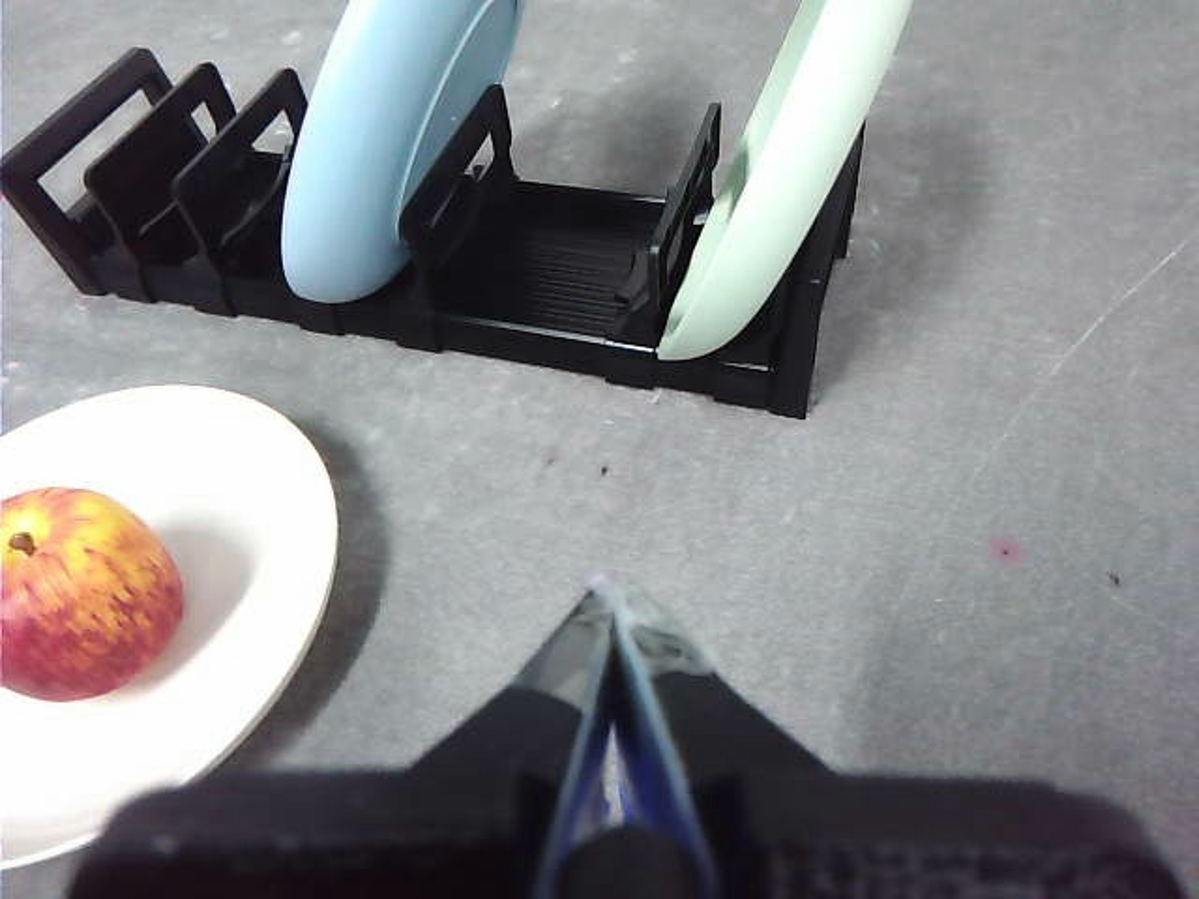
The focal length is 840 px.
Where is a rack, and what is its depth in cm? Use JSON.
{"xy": [555, 276], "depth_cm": 43.0}
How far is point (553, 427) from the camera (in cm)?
37.6
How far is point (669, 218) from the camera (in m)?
0.34
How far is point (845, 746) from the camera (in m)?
0.28
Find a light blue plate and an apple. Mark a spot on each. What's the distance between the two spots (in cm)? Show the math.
Light blue plate: pixel (409, 66), depth ~ 28.5 cm
Apple: pixel (94, 589), depth ~ 28.0 cm
Offset across the image ~ 20.3 cm
Depth offset = 28.5 - 28.0 = 0.5 cm
Straight-line distance = sqrt(offset across the image**2 + depth offset**2) = sqrt(20.3**2 + 0.5**2) = 20.3 cm
